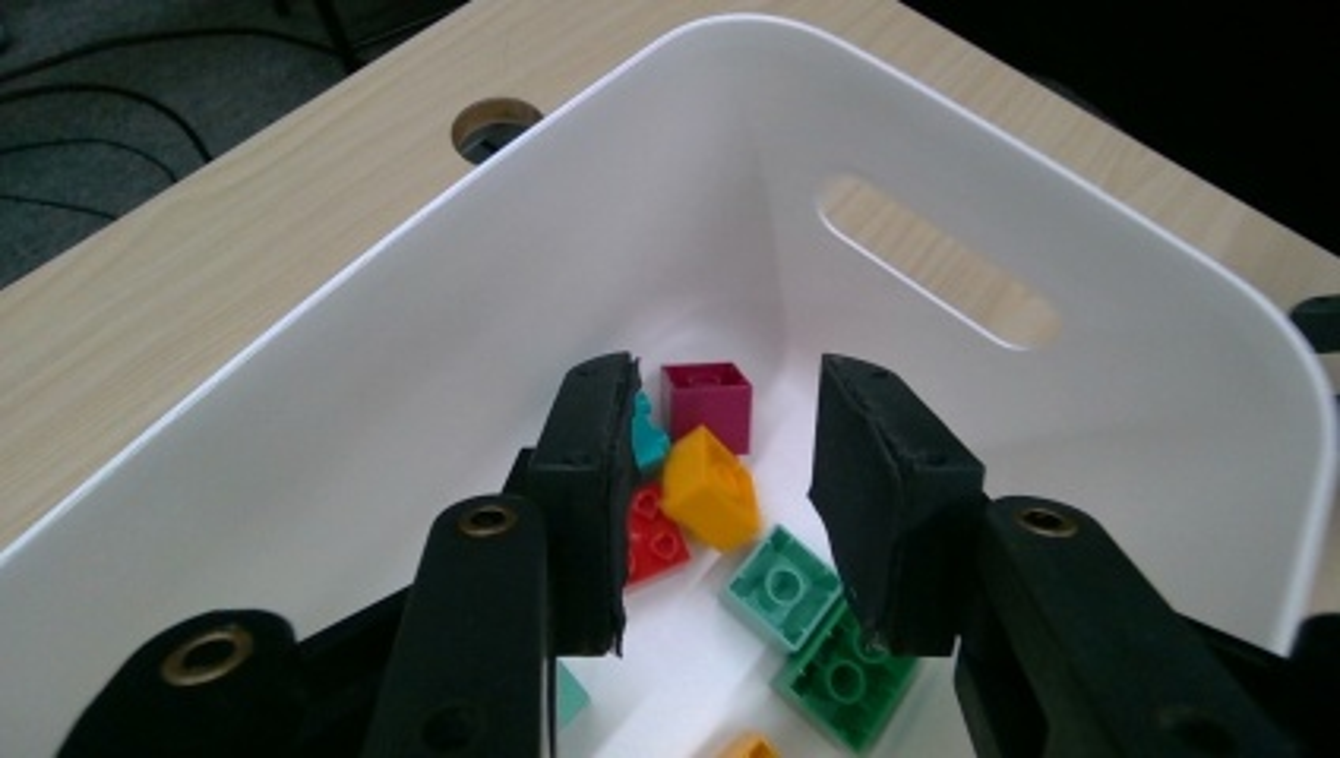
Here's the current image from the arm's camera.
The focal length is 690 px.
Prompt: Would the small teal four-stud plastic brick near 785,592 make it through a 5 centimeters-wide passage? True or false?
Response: True.

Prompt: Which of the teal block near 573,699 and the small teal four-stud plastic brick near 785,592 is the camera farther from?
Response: The small teal four-stud plastic brick is further away.

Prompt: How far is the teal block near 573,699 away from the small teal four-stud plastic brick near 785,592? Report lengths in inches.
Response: Roughly 3.2 inches in a straight line.

